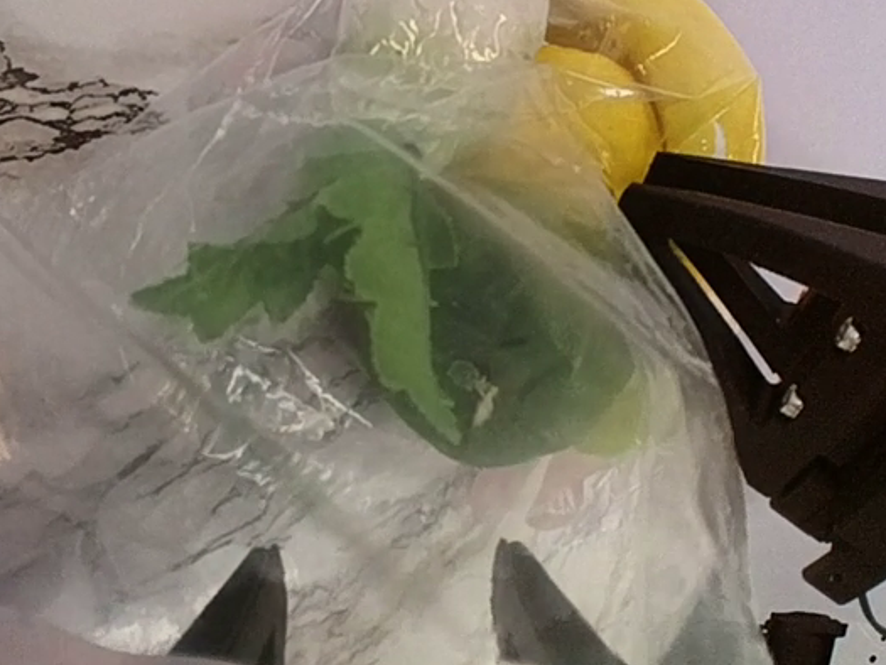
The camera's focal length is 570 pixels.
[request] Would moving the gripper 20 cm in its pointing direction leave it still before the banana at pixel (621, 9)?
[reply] no
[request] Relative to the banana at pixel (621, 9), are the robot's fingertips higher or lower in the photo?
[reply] lower
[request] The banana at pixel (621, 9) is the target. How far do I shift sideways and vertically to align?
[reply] right 7.4 cm, up 10.0 cm
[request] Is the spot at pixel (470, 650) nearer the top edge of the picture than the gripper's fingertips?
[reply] no
